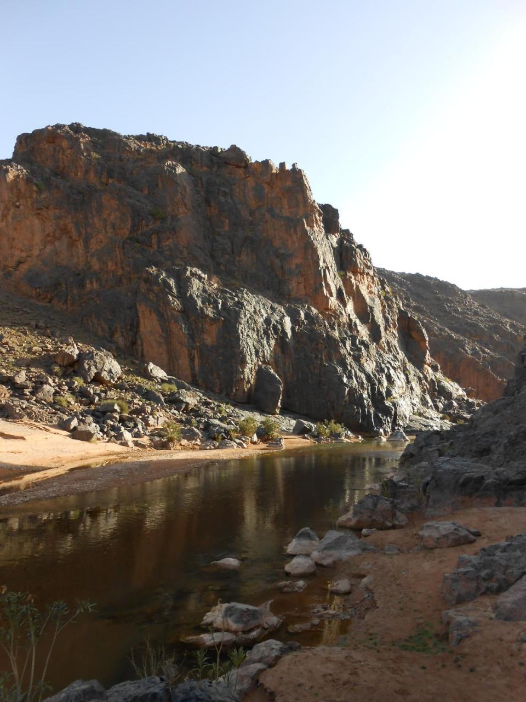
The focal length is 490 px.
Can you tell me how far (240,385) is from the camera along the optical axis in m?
54.2

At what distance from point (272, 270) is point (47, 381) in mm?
34348

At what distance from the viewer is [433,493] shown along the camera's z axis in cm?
1728

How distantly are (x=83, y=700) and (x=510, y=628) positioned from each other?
601cm

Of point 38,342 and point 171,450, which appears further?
point 38,342

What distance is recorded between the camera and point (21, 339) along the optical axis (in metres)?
45.8

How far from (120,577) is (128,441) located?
23.6 meters

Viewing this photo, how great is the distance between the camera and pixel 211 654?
8.57 metres

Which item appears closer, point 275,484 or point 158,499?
point 158,499

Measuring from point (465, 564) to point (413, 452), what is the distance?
18239 mm

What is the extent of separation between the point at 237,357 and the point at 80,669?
153 feet

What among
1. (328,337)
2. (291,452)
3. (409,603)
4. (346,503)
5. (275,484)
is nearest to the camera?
(409,603)

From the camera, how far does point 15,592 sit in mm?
11336

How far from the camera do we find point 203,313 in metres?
54.9

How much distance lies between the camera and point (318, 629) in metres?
9.28

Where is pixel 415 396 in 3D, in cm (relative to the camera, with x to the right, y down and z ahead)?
(2233, 664, 7238)

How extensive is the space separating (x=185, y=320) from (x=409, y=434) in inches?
1197

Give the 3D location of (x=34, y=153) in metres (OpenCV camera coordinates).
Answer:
(-28.23, -24.38, 60.81)

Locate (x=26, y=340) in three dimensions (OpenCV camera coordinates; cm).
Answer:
(-2208, -94, 4591)

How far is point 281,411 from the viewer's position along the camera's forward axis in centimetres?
5672

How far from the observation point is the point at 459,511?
15.9m

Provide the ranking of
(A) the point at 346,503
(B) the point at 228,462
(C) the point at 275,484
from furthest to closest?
(B) the point at 228,462 → (C) the point at 275,484 → (A) the point at 346,503
